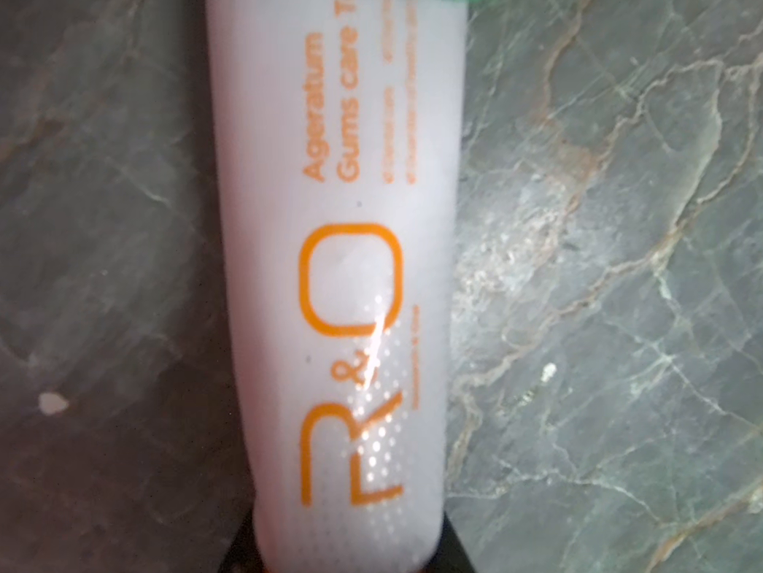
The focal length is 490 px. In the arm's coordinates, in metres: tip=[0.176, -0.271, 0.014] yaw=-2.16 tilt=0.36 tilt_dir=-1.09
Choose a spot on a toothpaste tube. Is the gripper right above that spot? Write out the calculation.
Toothpaste tube: pixel (338, 265)
Spot straight below the gripper: (343, 523)
Gap right in the image ≈ -0.005 m
Gap up in the image ≈ 0.052 m
Image right, in the arm's axes = (cos(yaw), sin(yaw)) = (cos(-2.16), sin(-2.16)) = (-0.556, -0.831)
Image up, in the arm's axes = (-sin(yaw), cos(yaw)) = (0.831, -0.556)
Move = gap right · image right + gap up · image up = -0.005 · (-0.556, -0.831) + 0.052 · (0.831, -0.556) = (0.046, -0.025) m
New position = tip + move = (0.176, -0.271) + (0.046, -0.025) = (0.222, -0.296) m
Distance to move = √(0.046² + (-0.025)²) = 0.052 m
Lined up (within 0.02 m)? 0.052 ≥ 0.02, so no
